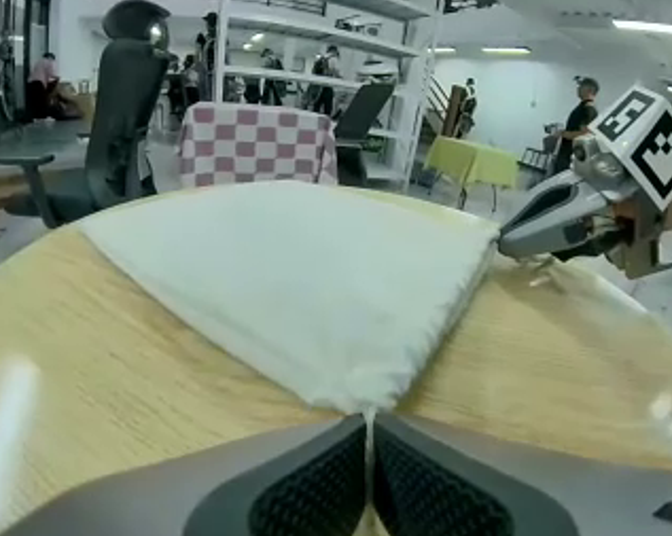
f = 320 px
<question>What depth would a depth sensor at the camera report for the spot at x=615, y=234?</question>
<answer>around 23.2 cm</answer>
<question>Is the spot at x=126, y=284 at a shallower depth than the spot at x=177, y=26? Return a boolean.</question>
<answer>true</answer>
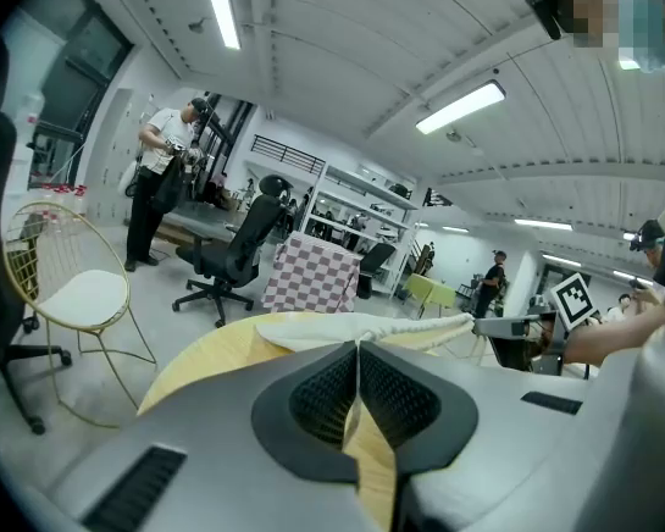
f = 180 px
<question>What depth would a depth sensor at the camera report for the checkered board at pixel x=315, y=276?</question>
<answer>around 150.3 cm</answer>
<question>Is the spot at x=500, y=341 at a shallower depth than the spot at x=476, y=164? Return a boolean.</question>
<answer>true</answer>
